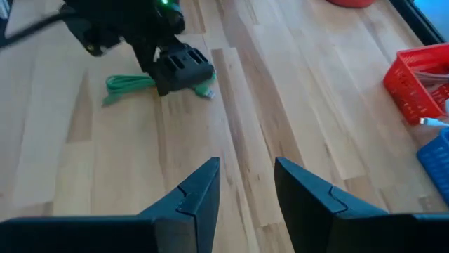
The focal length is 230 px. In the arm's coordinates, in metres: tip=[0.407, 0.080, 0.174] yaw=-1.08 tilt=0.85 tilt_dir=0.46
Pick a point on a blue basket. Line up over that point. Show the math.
Blue basket: pixel (432, 154)
Spot straight below the gripper: (233, 215)
Offset right in the picture ≈ 0.270 m
Offset up in the picture ≈ 0.076 m
Picture right, in the arm's axes = (cos(yaw), sin(yaw)) = (cos(-1.08), sin(-1.08)) = (0.471, -0.882)
Picture up, in the arm's axes = (-sin(yaw), cos(yaw)) = (0.882, 0.471)
Move = offset right · picture right + offset up · picture up = 0.270 · (0.471, -0.882) + 0.076 · (0.882, 0.471) = (0.194, -0.202) m
Target = tip + move = (0.407, 0.080) + (0.194, -0.202) = (0.601, -0.122) m
Length of the move = √(0.194² + (-0.202)²) = 0.280 m
Lined up already (within 0.02 m)? 0.280 ≥ 0.02, so no
